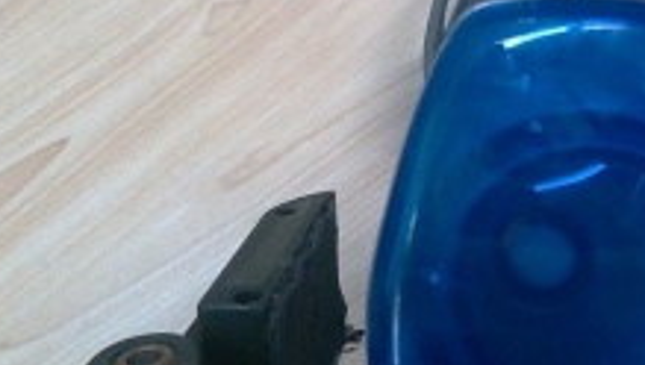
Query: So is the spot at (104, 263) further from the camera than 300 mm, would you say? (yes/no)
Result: No.
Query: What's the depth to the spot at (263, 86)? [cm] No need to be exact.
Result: 24 cm.
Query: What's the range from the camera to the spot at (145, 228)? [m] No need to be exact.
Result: 0.24 m.
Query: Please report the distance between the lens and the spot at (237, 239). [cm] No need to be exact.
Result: 23 cm.
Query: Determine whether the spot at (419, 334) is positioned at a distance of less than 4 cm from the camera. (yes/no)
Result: No.
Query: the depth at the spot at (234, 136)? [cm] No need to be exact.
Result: 24 cm.
